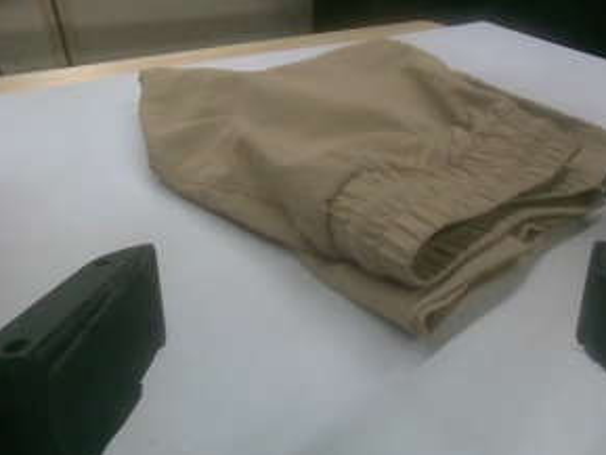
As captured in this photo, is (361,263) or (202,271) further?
(202,271)

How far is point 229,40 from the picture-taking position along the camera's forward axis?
5.393 ft

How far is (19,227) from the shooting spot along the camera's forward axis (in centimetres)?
23.2

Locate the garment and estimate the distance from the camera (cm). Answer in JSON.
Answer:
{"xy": [374, 160], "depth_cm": 21.5}

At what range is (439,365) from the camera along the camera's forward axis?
0.174m

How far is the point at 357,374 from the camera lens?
170 millimetres

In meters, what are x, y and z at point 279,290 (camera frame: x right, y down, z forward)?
(-0.010, 0.028, 0.204)

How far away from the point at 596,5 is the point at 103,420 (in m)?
0.868

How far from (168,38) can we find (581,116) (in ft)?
4.641

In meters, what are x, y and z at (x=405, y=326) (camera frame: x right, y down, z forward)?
(0.041, 0.039, 0.177)

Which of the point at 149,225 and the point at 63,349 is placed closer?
the point at 63,349

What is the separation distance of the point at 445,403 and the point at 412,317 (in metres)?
0.033

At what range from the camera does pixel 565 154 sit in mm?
252

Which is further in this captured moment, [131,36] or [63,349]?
[131,36]

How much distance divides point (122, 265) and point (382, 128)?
0.233 meters

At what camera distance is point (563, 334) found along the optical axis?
18.9 centimetres

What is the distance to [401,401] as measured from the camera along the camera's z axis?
16.2cm

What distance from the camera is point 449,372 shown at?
0.172 m
